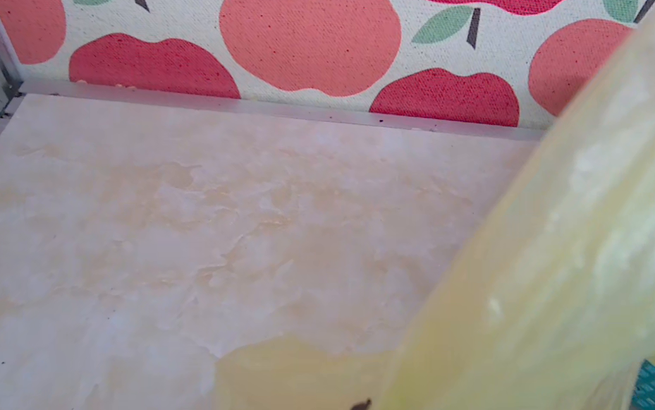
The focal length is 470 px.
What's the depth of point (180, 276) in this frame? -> 16.2in
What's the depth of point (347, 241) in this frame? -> 17.3in
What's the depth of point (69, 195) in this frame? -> 17.6in
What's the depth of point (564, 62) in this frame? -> 19.5in
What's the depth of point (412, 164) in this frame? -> 19.4in
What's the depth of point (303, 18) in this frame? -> 18.6in
